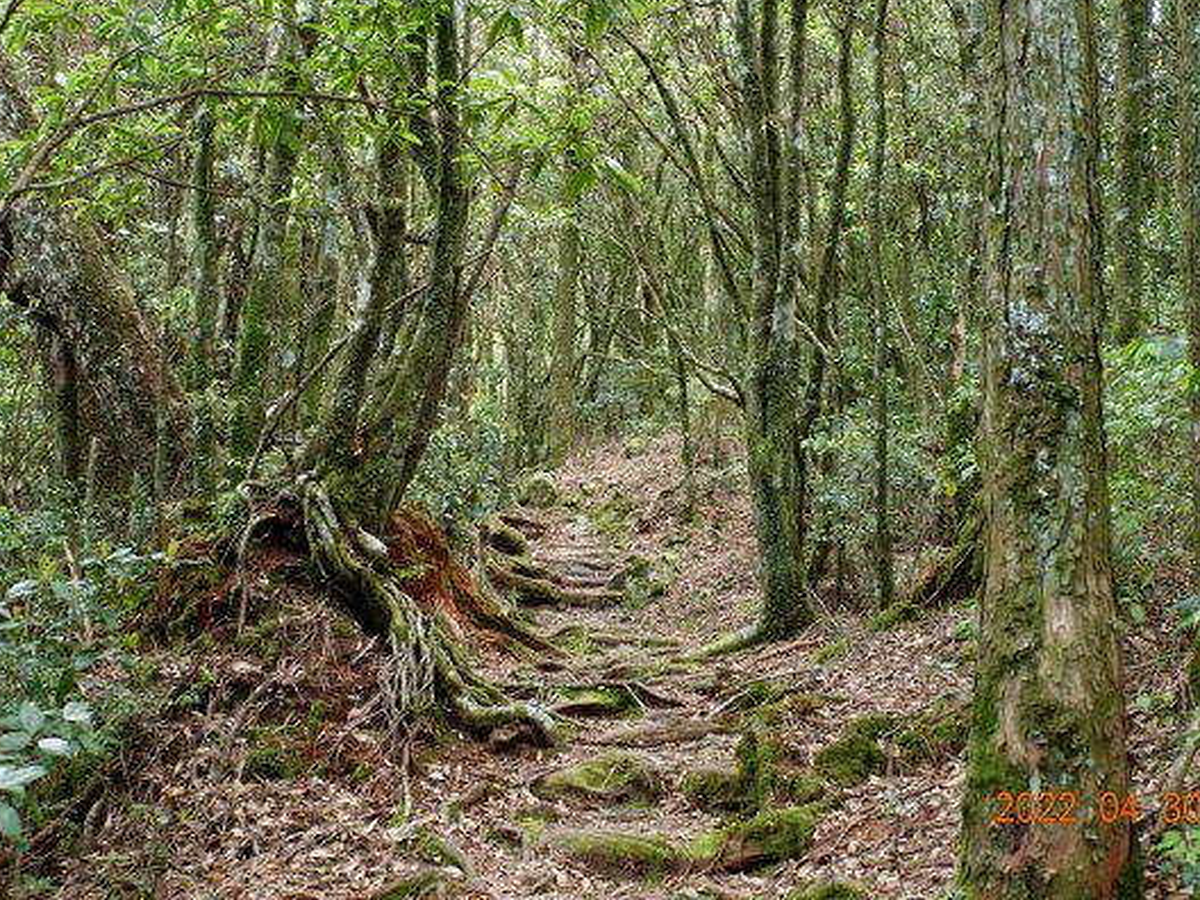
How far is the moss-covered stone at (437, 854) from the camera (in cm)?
541.4
